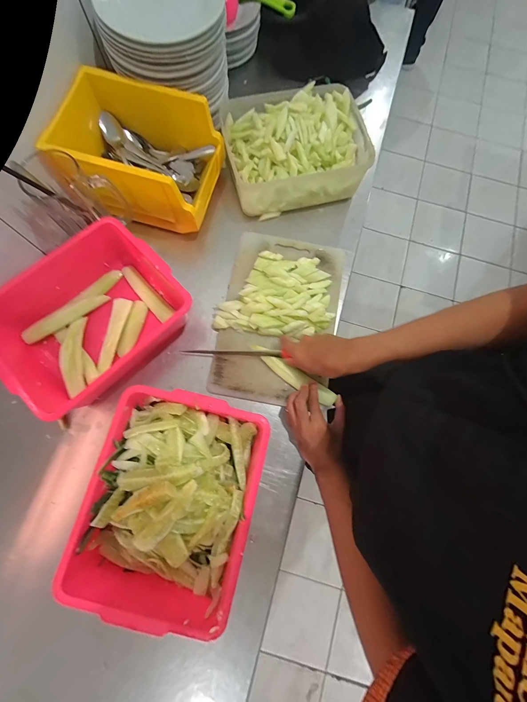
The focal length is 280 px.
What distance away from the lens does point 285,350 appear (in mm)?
508

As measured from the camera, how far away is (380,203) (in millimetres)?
1692

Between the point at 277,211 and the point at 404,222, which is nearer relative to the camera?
the point at 277,211

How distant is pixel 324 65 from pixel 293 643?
204.5 cm

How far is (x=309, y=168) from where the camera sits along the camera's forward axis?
0.591 meters

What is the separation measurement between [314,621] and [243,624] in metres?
1.075

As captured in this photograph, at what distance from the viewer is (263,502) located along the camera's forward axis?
495mm

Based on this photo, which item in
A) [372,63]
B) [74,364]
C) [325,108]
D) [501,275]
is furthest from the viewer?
[501,275]

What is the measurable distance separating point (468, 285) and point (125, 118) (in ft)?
5.970

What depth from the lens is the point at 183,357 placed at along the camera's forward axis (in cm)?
55.2

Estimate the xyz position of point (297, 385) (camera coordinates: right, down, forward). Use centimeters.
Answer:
(6.3, 6.6, 53.0)

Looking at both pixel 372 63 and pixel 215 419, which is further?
pixel 372 63

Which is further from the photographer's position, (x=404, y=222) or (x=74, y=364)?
(x=404, y=222)

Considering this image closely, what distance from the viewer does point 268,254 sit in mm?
584

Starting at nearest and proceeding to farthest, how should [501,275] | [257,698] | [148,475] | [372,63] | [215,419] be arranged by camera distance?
1. [148,475]
2. [215,419]
3. [372,63]
4. [257,698]
5. [501,275]

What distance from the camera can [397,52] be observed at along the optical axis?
776 mm

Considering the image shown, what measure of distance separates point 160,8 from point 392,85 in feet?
2.005

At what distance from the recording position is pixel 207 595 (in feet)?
1.393

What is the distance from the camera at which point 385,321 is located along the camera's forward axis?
1.568 m

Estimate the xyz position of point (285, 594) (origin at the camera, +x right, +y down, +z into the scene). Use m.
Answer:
(0.099, 1.072, 1.229)

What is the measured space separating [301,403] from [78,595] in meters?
0.400

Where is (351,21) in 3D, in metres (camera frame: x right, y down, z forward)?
(0.211, -0.790, 0.670)

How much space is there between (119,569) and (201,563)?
12.4 centimetres
